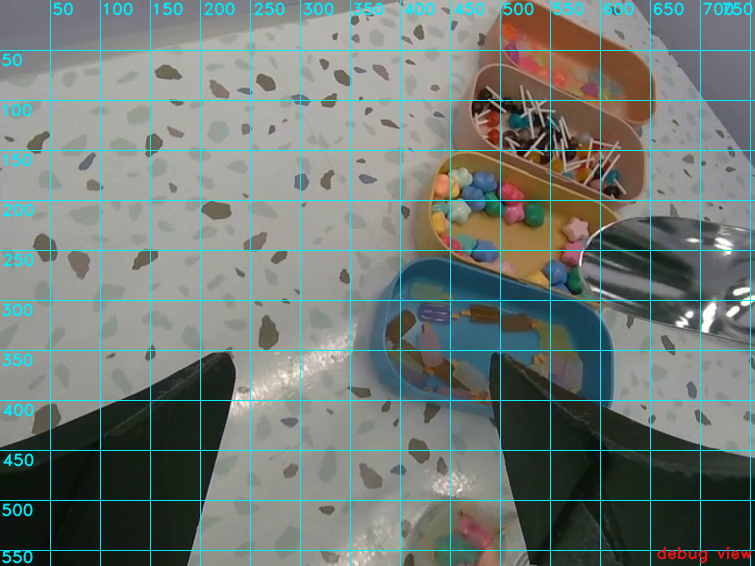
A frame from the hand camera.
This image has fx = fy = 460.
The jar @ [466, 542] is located 8.4 inches from the end effector's fingertips.
